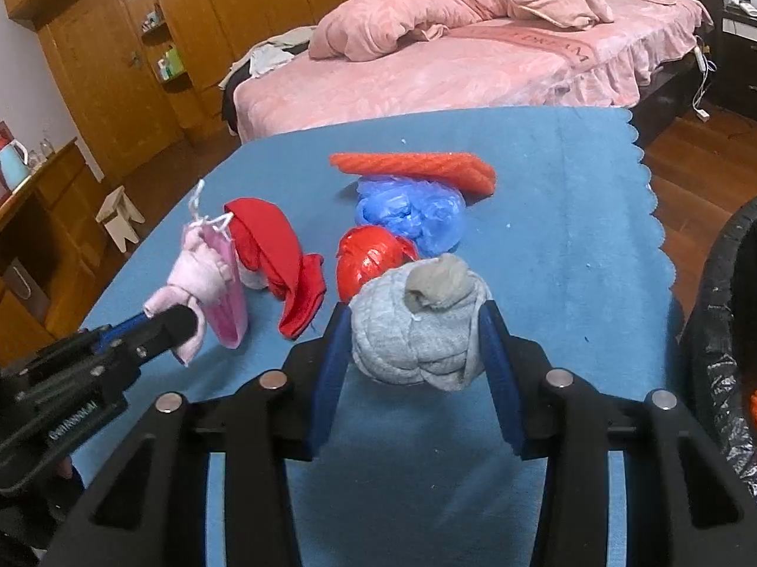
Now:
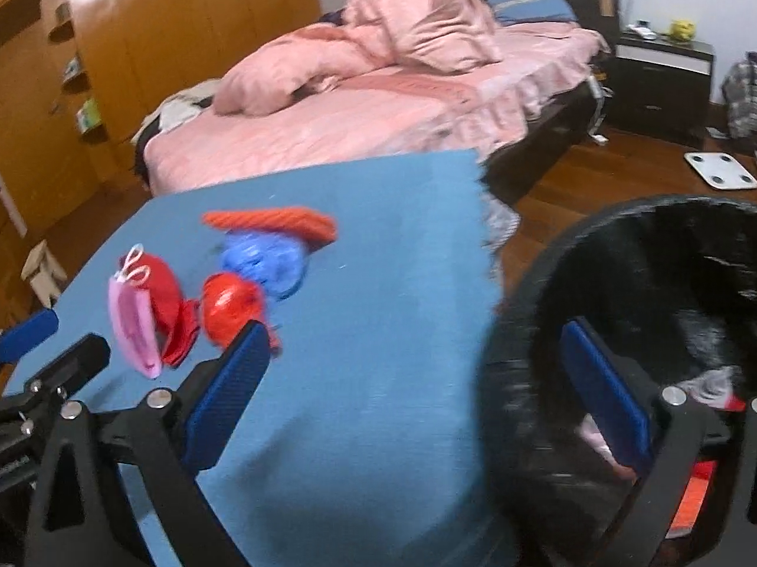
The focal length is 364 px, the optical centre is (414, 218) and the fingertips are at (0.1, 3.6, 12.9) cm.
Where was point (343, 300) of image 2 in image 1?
[515, 265]
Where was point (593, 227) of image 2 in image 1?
out of view
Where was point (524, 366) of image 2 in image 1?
[732, 358]
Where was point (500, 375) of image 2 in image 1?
[713, 367]
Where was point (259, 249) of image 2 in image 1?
[410, 199]
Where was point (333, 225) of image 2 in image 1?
[493, 176]
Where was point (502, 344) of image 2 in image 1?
[713, 331]
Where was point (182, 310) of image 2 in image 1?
[303, 269]
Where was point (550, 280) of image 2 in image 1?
[735, 264]
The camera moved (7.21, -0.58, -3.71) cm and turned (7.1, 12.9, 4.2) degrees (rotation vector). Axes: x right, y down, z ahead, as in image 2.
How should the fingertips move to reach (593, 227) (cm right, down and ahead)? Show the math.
Match in image 1: out of view, so can't triangulate
Depth by eye ≈ 26.5 cm
Right of the camera ≈ 14.3 cm
Down from the camera ≈ 0.8 cm
From the fingertips = (right, down, depth) - fingertips = (14.3, 0.8, 26.5) - (0.1, 3.6, 12.9) = (14.2, -2.8, 13.6) cm
Would closing now pinch that exact spot? no
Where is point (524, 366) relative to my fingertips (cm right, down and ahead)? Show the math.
Match in image 1: (732, 358)
Lens distortion: too large to triangulate
Depth by eye ≈ 17.4 cm
Right of the camera ≈ 5.8 cm
Down from the camera ≈ 7.8 cm
From the fingertips = (right, down, depth) - fingertips = (5.8, 7.8, 17.4) - (0.1, 3.6, 12.9) = (5.7, 4.2, 4.5) cm
Would closing now pinch that exact spot? no
